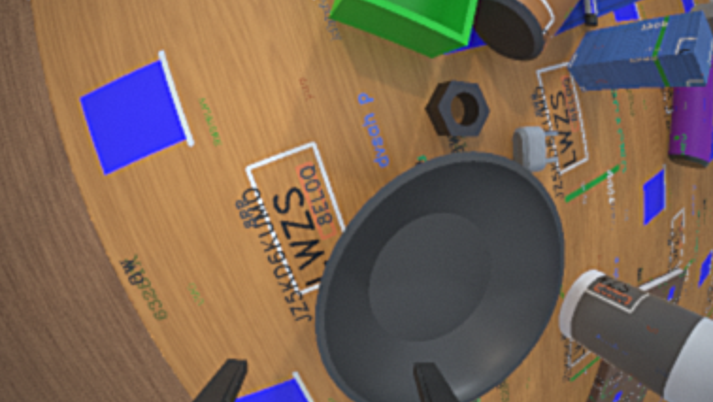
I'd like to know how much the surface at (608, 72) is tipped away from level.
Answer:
around 90°
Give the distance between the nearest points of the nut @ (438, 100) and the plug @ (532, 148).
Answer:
around 0.03m
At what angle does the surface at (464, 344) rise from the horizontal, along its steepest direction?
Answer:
around 37°
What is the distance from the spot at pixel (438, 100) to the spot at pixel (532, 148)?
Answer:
around 0.08m
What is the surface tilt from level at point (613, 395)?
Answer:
around 0°
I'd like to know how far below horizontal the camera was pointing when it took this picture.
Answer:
around 71°
